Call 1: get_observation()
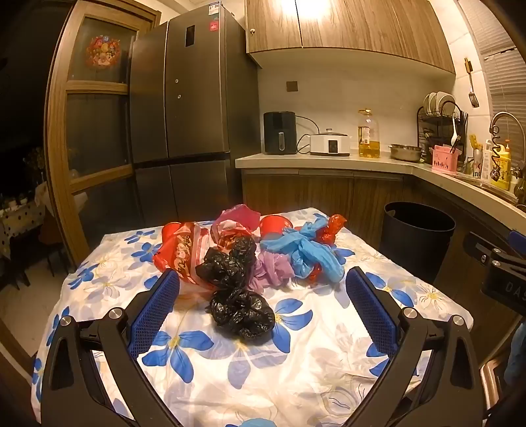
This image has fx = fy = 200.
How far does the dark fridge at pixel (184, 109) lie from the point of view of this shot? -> 90.8 cm
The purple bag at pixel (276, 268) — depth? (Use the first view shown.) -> 33.0 cm
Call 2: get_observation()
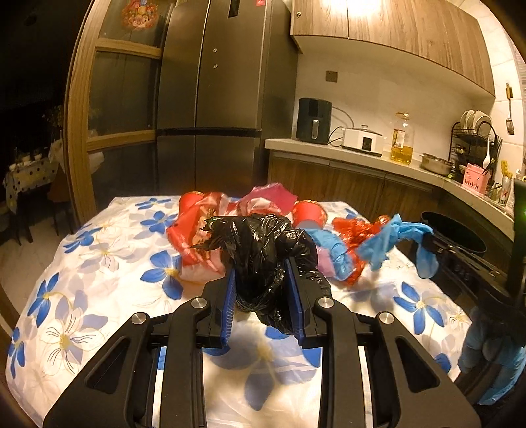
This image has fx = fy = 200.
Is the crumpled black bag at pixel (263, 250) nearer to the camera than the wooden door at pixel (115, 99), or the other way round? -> the crumpled black bag
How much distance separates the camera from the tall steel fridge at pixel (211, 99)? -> 88.6 cm
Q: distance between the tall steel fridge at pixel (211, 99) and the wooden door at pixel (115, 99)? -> 61.4 cm
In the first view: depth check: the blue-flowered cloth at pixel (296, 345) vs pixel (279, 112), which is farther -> pixel (279, 112)
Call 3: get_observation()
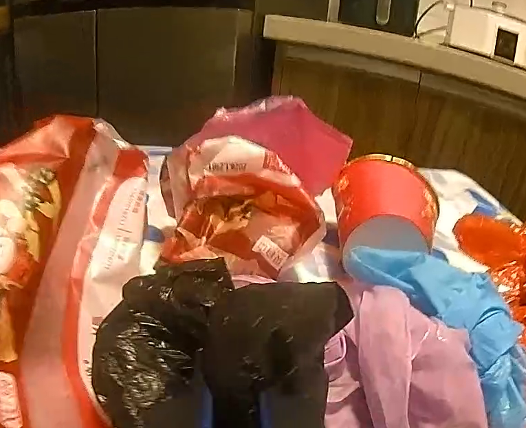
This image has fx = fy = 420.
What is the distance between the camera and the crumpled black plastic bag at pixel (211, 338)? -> 10.3 cm
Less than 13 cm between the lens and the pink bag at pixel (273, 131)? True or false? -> false
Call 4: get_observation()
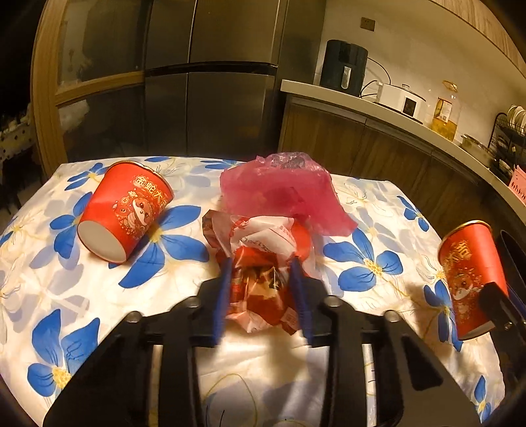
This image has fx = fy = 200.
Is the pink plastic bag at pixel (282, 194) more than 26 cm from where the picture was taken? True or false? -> false
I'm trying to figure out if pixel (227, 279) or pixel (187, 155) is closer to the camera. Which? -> pixel (227, 279)
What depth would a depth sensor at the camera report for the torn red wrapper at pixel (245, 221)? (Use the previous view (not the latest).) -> 21.3 cm
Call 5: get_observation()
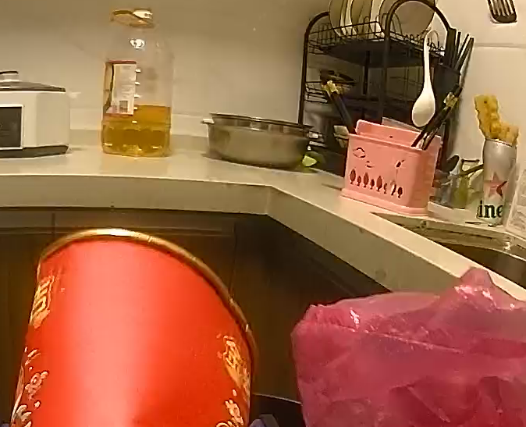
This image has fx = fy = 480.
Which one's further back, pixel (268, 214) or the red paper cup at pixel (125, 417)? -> pixel (268, 214)
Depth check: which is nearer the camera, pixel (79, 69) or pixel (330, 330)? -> pixel (330, 330)
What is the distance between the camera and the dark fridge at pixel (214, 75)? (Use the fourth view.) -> 60.9 cm
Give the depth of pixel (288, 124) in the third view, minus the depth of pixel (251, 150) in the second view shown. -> -65.7 cm
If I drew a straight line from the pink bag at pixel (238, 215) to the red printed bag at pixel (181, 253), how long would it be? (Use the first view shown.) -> 18.2 cm
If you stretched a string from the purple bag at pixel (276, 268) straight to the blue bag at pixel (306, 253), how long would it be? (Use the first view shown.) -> 5.5 cm
